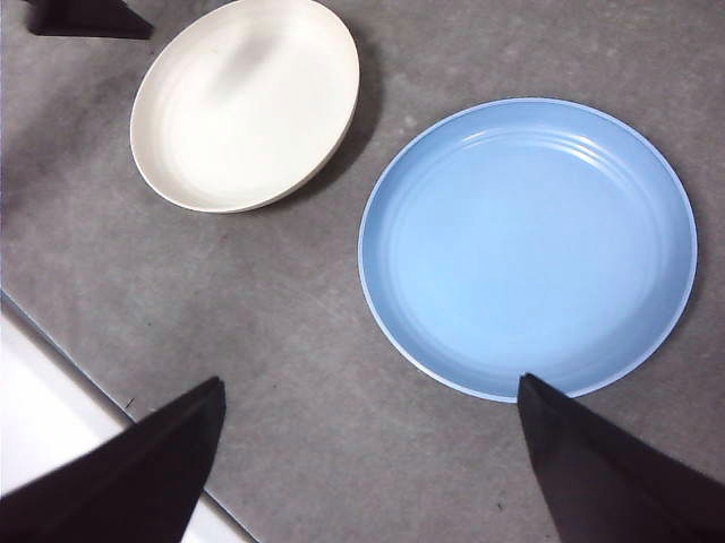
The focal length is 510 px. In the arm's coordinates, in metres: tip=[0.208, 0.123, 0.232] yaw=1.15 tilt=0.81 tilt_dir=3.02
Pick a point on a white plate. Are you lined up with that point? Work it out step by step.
White plate: at (245, 102)
Going straight down, the gripper lands at: (472, 448)
Error right in the picture ≈ -0.171 m
Error up in the picture ≈ 0.279 m
Picture right, in the arm's axes = (cos(yaw), sin(yaw)) = (cos(1.15), sin(1.15)) = (0.408, 0.913)
Picture up, in the arm's axes = (-sin(yaw), cos(yaw)) = (-0.913, 0.408)
Move = error right * picture right + error up * picture up = -0.171 * (0.408, 0.913) + 0.279 * (-0.913, 0.408) = (-0.324, -0.042) m
Target = tip + move = (0.208, 0.123) + (-0.324, -0.042) = (-0.116, 0.081) m
Distance to move = sqrt((-0.324)^2 + (-0.042)^2) = 0.327 m
Lined up (within 0.02 m)? 0.327 >= 0.02, so no
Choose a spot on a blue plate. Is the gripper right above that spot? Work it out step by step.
Blue plate: at (529, 240)
Going straight down, the gripper lands at: (472, 448)
Error right in the picture ≈ 0.047 m
Error up in the picture ≈ 0.128 m
Picture right, in the arm's axes = (cos(yaw), sin(yaw)) = (cos(1.15), sin(1.15)) = (0.408, 0.913)
Picture up, in the arm's axes = (-sin(yaw), cos(yaw)) = (-0.913, 0.408)
Move = error right * picture right + error up * picture up = 0.047 * (0.408, 0.913) + 0.128 * (-0.913, 0.408) = (-0.098, 0.095) m
Target = tip + move = (0.208, 0.123) + (-0.098, 0.095) = (0.110, 0.218) m
Distance to move = sqrt((-0.098)^2 + 0.095^2) = 0.136 m
Lined up (within 0.02 m)? 0.136 >= 0.02, so no
